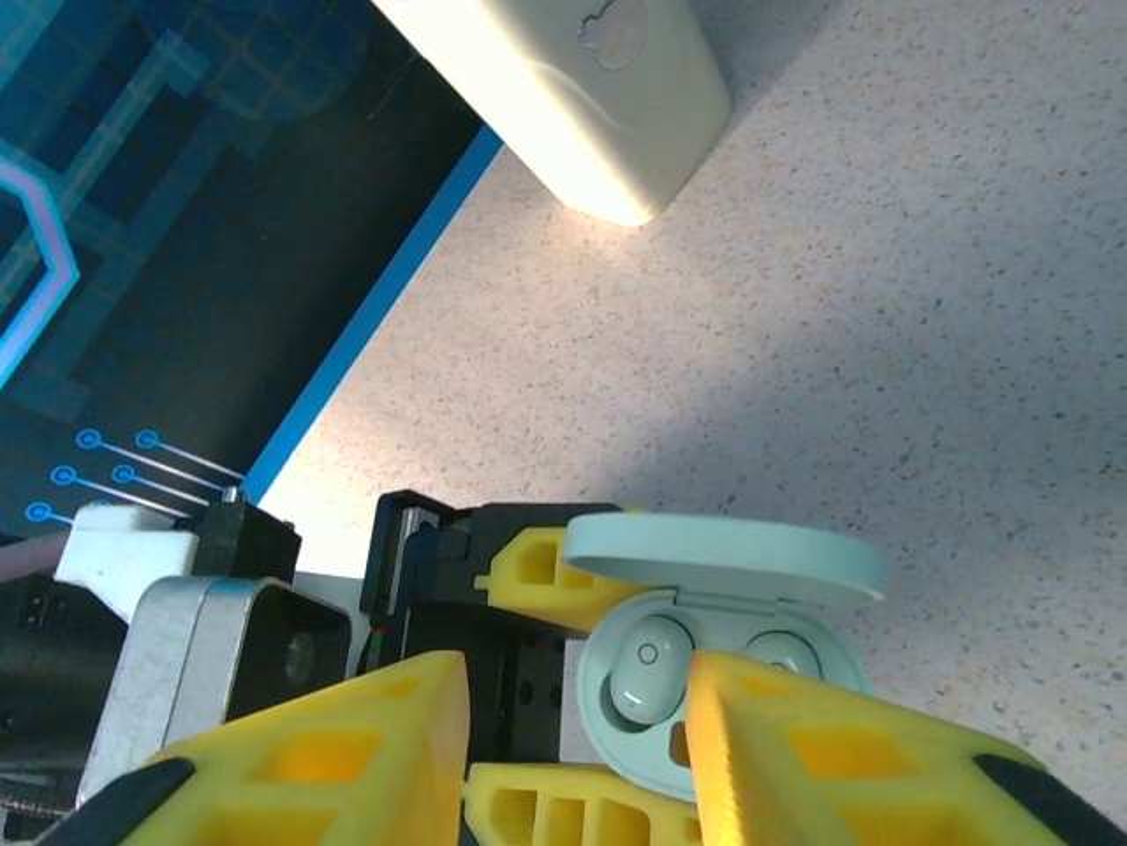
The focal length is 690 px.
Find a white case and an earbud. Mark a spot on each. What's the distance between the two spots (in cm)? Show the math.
White case: pixel (608, 97), depth ≈ 40.9 cm
Earbud: pixel (652, 665), depth ≈ 14.0 cm
Gap across the image ≈ 24.6 cm
Depth gap = 40.9 - 14.0 = 26.9 cm
Total distance = √(gap across the image² + depth gap²) = √(24.6² + 26.9²) = 36.5 cm
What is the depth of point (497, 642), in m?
0.19
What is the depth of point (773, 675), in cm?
8.1
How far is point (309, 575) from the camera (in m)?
0.17
